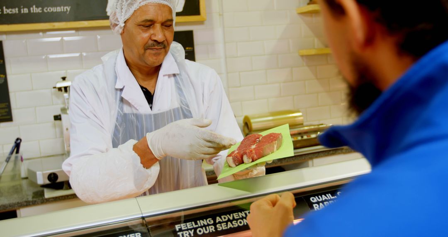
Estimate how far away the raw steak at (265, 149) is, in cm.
137.3
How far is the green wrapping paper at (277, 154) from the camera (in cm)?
135.3
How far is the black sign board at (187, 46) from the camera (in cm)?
357.4
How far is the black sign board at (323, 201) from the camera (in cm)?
128.7
